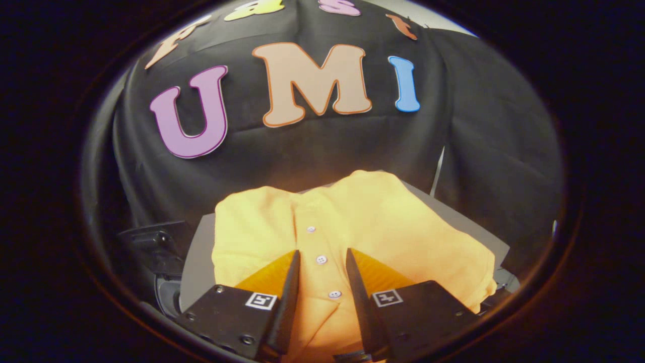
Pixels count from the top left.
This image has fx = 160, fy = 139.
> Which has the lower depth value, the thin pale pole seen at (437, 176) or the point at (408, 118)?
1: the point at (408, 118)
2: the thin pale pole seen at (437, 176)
1
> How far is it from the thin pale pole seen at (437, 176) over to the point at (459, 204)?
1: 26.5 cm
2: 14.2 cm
1
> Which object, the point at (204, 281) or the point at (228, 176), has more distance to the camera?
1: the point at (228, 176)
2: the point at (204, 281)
1
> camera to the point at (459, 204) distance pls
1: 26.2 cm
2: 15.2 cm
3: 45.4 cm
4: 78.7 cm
4
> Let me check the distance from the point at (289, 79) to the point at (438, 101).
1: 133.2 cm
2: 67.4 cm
2
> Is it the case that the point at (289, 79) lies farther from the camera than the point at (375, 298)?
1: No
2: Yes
2
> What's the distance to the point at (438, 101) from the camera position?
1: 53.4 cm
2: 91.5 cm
1
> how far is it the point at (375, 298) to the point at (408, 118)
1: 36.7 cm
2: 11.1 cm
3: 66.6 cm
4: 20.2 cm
3
